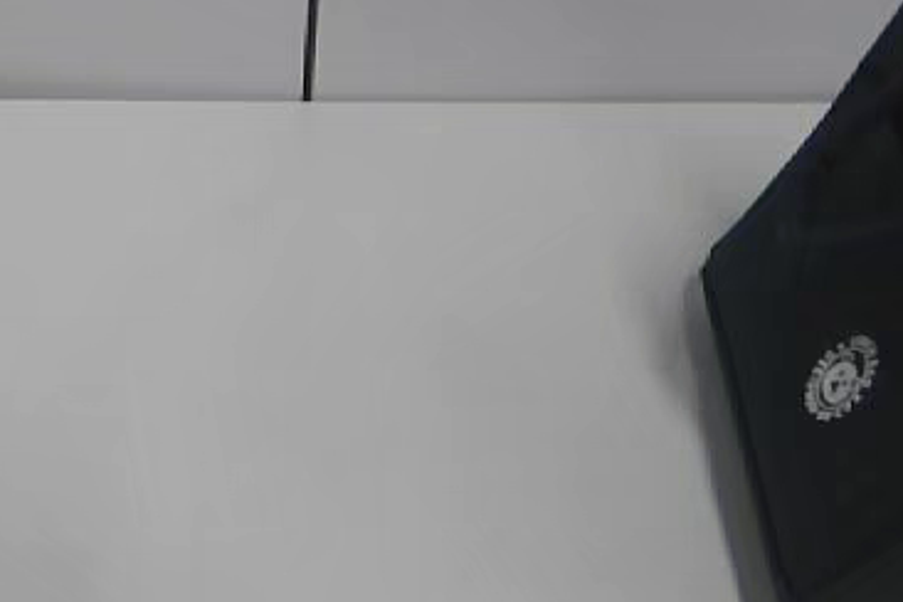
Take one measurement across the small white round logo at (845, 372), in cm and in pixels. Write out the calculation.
Real size ≈ 3.3 cm
Endpoints: (808, 410), (874, 344)
Size in the image = √((874 - 808)² + (410 - 344)²) = 93 px
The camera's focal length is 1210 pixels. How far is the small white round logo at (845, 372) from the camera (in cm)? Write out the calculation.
Depth = focal length × real size / size in the image = 1210 × 3.3 / 93 = 42.9 cm
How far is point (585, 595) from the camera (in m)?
0.42
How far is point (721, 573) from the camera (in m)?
0.43
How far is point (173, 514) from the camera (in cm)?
44.8
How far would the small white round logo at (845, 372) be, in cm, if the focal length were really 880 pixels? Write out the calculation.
Depth = focal length × real size / size in the image = 880 × 3.3 / 93 = 31.2 cm
